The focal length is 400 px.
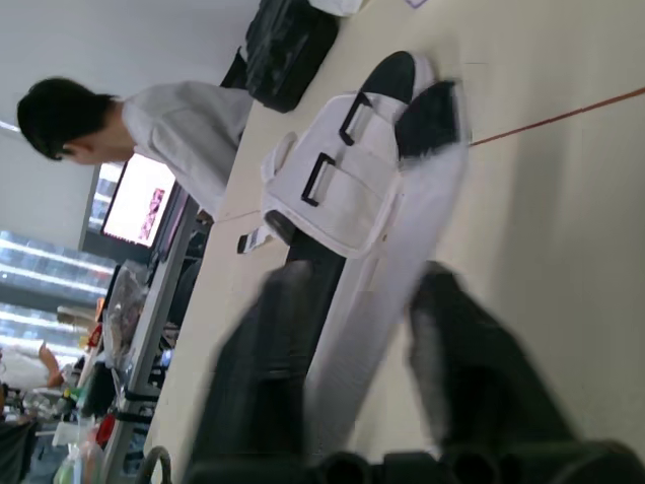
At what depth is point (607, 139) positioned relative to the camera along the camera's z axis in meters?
0.161

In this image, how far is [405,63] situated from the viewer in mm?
278

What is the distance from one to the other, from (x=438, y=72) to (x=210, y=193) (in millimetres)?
730

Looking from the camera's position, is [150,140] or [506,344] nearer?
[506,344]

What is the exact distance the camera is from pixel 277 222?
30.1 centimetres

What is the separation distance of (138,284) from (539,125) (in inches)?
58.89

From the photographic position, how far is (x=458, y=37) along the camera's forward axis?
0.897 ft

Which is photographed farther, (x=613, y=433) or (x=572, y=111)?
(x=572, y=111)

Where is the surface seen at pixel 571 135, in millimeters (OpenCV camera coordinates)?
(112, -48, 176)

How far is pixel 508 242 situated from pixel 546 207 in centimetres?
2.2

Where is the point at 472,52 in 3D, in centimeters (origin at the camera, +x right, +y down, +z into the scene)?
(9.7, -12.3, 25.6)

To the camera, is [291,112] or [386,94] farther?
[291,112]

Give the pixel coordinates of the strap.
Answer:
(404, 231)

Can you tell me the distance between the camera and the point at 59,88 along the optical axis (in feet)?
2.948

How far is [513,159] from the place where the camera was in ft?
0.651

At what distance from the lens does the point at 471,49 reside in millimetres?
258

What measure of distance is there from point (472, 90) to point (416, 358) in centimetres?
21.5

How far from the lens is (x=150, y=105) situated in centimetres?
86.4
